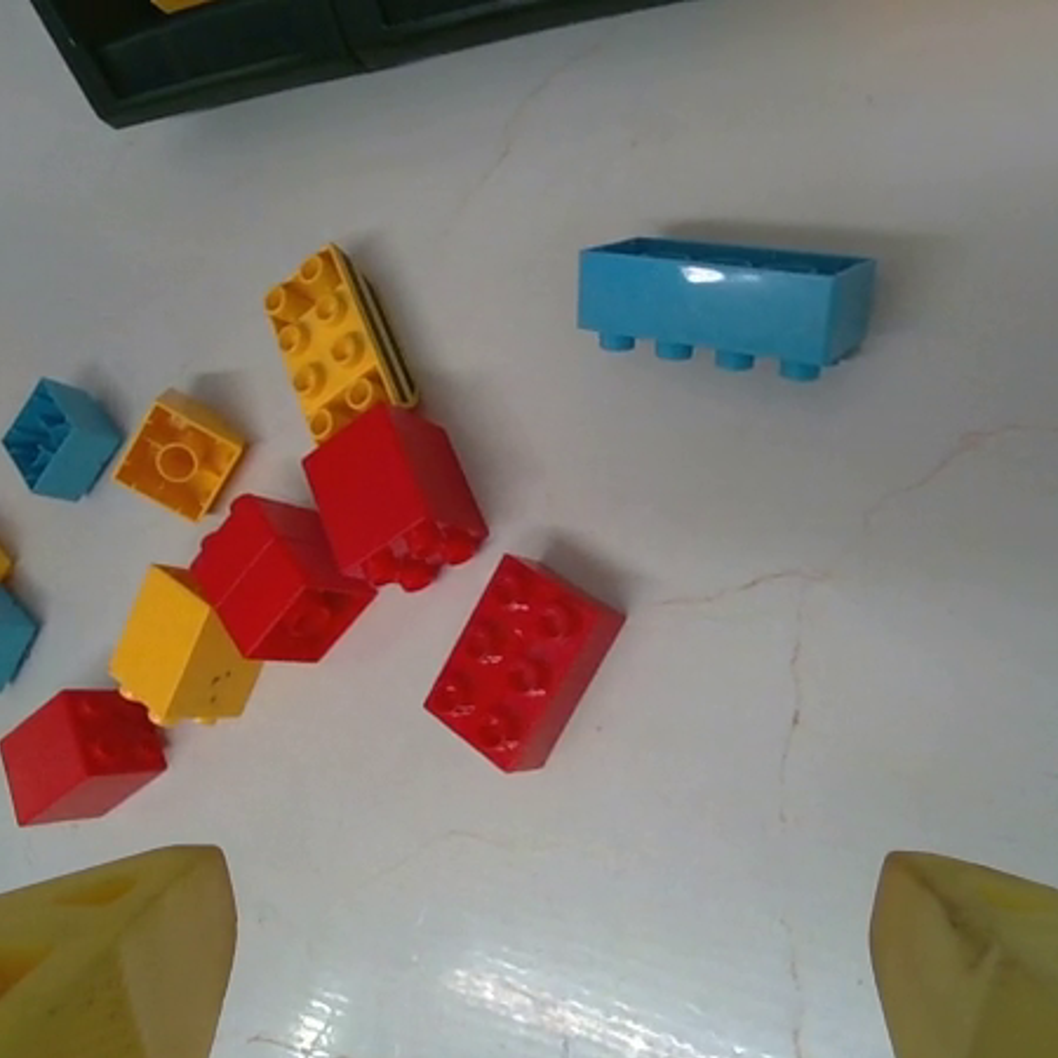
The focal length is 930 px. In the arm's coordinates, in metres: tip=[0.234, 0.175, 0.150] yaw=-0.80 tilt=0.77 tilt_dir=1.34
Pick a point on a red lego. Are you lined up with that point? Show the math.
Red lego: at (525, 661)
Going straight down, the gripper lands at: (824, 794)
Offset right in the picture: about -0.068 m
Offset up in the picture: about 0.031 m
Picture right, in the arm's axes = (cos(yaw), sin(yaw)) = (cos(-0.80), sin(-0.80)) = (0.697, -0.717)
Picture up, in the arm's axes = (-sin(yaw), cos(yaw)) = (0.717, 0.697)
Move = offset right * picture right + offset up * picture up = -0.068 * (0.697, -0.717) + 0.031 * (0.717, 0.697) = (-0.025, 0.070) m
New position = tip + move = (0.234, 0.175) + (-0.025, 0.070) = (0.209, 0.245) m
Distance to move = sqrt((-0.025)^2 + 0.070^2) = 0.074 m
Lined up (within 0.02 m)? 0.074 >= 0.02, so no
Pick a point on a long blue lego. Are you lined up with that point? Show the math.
Long blue lego: at (727, 304)
Going straight down, the gripper lands at: (824, 794)
Offset right in the picture: about -0.010 m
Offset up in the picture: about 0.109 m
Picture right, in the arm's axes = (cos(yaw), sin(yaw)) = (cos(-0.80), sin(-0.80)) = (0.697, -0.717)
Picture up, in the arm's axes = (-sin(yaw), cos(yaw)) = (0.717, 0.697)
Move = offset right * picture right + offset up * picture up = -0.010 * (0.697, -0.717) + 0.109 * (0.717, 0.697) = (0.071, 0.083) m
New position = tip + move = (0.234, 0.175) + (0.071, 0.083) = (0.305, 0.258) m
Distance to move = sqrt(0.071^2 + 0.083^2) = 0.109 m
Lined up (within 0.02 m)? 0.109 >= 0.02, so no
